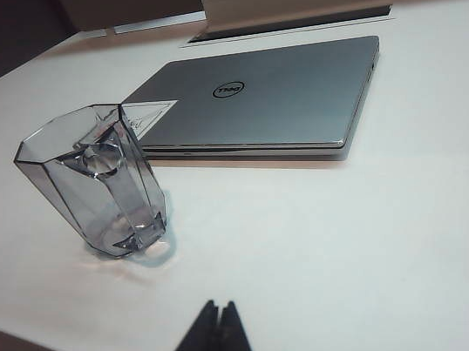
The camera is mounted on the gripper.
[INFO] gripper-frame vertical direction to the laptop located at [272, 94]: Down.
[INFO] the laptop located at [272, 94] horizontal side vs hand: Right.
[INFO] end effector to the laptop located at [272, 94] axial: 34.5 centimeters.
